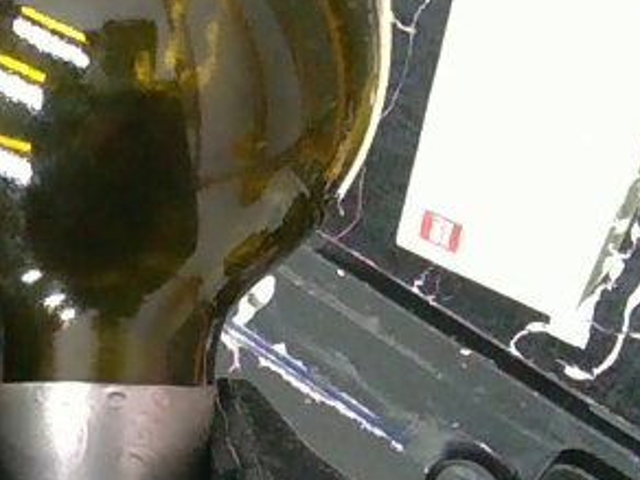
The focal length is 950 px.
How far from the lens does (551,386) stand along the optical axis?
34.2cm

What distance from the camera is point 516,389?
0.351 m

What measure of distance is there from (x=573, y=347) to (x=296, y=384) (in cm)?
12.8

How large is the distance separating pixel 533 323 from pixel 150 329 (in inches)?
9.40

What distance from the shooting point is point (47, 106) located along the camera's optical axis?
0.323 ft

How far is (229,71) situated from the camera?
0.103 m

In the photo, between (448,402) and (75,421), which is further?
(448,402)

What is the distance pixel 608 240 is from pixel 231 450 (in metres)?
0.180

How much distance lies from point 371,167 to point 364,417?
0.119 m

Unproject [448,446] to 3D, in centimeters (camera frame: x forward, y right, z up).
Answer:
(38.4, 4.9, -8.1)

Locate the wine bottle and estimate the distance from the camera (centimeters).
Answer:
[117, 123], 10.0 centimeters

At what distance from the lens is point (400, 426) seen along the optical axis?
15.49 inches

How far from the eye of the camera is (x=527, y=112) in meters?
0.252

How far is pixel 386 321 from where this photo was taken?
36.9 centimetres

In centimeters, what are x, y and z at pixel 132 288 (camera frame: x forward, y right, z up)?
(10.7, -2.2, -0.6)

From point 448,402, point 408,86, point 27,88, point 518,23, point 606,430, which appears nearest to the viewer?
point 27,88

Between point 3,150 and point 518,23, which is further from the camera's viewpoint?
point 518,23

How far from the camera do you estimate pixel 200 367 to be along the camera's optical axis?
117 mm
